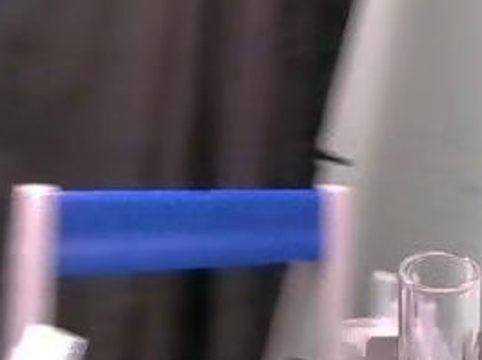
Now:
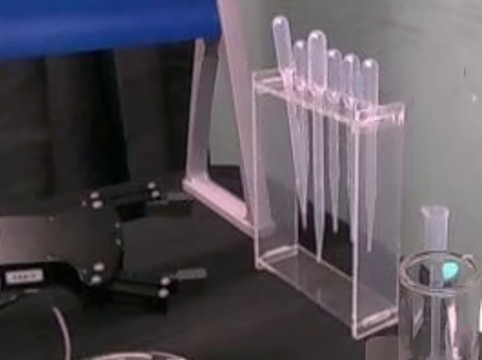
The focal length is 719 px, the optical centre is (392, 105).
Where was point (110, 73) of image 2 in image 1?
hidden
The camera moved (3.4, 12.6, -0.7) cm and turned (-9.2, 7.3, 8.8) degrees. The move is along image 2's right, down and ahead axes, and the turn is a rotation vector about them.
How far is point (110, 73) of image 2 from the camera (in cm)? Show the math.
Match in image 1: hidden, so can't triangulate
Depth by eye ≈ 111.9 cm
